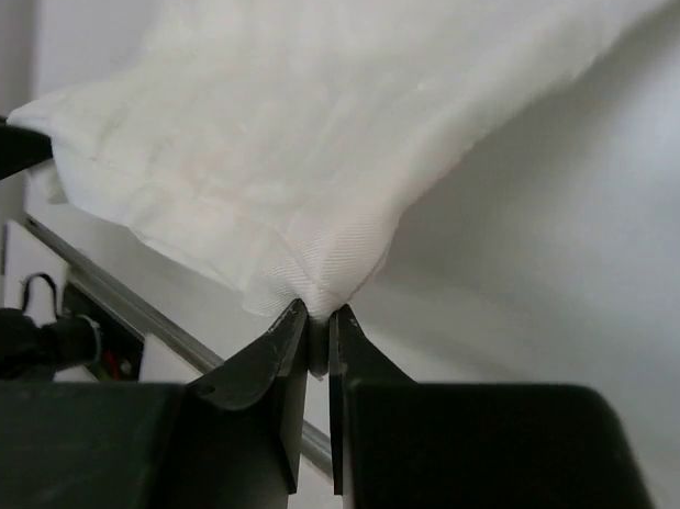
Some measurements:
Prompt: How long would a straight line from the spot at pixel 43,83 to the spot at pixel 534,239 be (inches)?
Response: About 27 in.

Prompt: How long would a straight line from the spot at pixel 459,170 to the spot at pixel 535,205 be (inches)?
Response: About 2 in.

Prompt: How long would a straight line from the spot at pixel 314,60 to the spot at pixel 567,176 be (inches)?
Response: About 8 in.

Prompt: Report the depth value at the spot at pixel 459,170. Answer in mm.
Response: About 294 mm.

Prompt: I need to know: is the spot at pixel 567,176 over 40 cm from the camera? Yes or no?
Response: No.

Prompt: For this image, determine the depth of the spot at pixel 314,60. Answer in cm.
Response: About 33 cm.

